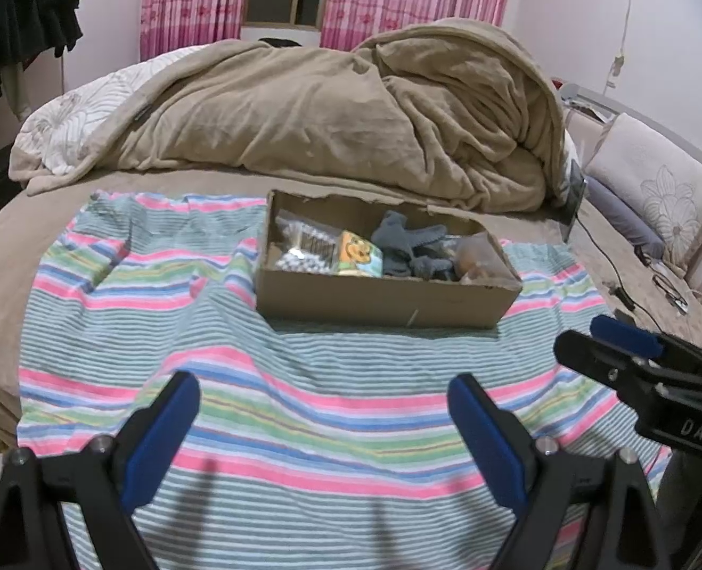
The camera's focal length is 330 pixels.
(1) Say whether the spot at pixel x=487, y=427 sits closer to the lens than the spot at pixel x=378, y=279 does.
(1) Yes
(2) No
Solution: (1) Yes
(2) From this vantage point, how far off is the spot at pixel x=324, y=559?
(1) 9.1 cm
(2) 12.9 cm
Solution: (2) 12.9 cm
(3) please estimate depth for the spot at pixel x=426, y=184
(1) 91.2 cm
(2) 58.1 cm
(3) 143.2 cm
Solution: (2) 58.1 cm
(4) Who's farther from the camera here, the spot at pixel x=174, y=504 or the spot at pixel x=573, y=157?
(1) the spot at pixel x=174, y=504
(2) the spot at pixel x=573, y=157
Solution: (2) the spot at pixel x=573, y=157
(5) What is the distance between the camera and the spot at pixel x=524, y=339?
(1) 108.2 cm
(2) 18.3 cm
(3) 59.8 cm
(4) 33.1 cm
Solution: (4) 33.1 cm
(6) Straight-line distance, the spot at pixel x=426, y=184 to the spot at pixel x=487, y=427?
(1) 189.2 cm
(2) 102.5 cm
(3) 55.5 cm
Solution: (3) 55.5 cm
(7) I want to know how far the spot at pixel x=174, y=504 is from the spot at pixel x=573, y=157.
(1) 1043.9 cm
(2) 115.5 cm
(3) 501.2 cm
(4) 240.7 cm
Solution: (2) 115.5 cm
